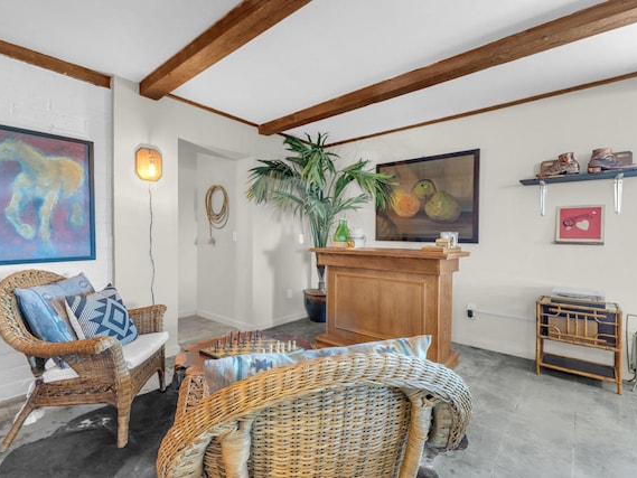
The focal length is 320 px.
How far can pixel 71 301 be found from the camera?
1.97 meters

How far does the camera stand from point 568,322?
2.59m

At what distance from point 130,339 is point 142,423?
52 centimetres

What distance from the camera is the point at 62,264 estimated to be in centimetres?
249

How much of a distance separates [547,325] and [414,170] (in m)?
2.02

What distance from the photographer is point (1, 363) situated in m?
2.27

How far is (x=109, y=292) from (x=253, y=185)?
2.01 metres

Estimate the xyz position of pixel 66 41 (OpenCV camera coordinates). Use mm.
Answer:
(-1744, -1364, 2247)

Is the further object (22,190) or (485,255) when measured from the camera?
(485,255)

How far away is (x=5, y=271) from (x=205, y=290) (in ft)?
8.21

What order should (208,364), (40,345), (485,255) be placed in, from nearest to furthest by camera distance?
(208,364), (40,345), (485,255)

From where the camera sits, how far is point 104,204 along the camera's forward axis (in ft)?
8.92

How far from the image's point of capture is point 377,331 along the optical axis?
2.97m

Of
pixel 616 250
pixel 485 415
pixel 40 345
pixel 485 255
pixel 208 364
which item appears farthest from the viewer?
pixel 485 255

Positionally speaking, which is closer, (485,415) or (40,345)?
(40,345)

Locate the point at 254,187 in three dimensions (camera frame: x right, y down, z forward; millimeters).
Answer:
(-747, -603, 3798)

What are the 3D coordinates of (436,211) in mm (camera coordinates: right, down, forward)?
(1305, -311, 3595)

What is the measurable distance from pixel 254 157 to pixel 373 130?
1.51m

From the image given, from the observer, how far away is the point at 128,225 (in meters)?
2.82

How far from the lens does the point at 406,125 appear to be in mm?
3850

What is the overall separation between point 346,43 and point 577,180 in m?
2.25

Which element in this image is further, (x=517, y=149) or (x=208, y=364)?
(x=517, y=149)

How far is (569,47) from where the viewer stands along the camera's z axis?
2251 mm
